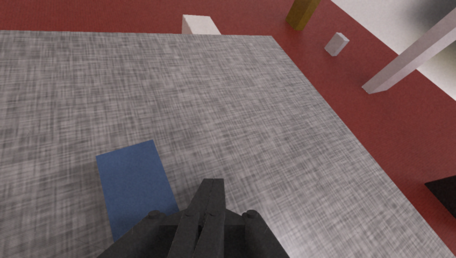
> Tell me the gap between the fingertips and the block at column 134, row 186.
0.053 m away.
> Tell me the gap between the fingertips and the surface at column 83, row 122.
0.115 m away.
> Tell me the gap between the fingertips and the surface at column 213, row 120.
0.069 m away.
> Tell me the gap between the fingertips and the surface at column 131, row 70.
0.146 m away.
